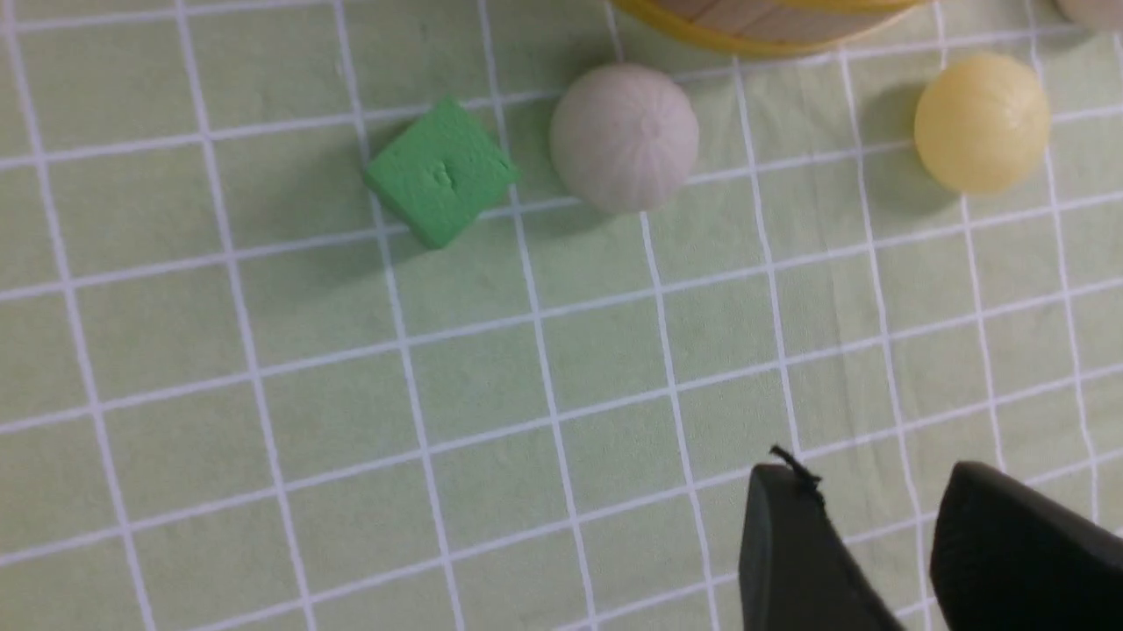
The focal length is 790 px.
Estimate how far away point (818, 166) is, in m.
0.319
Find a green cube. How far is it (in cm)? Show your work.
Position in the image: (442, 173)
Endpoints: (395, 213), (488, 134)
Span in pixels = sqrt((488 - 395)^2 + (213 - 134)^2) = 122 px
Physical span: about 3.8 cm
Depth = focal length * physical span / span in pixels = 790 * 3.8 / 122 = 24.6 cm
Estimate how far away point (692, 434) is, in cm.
30.7
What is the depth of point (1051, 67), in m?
0.351
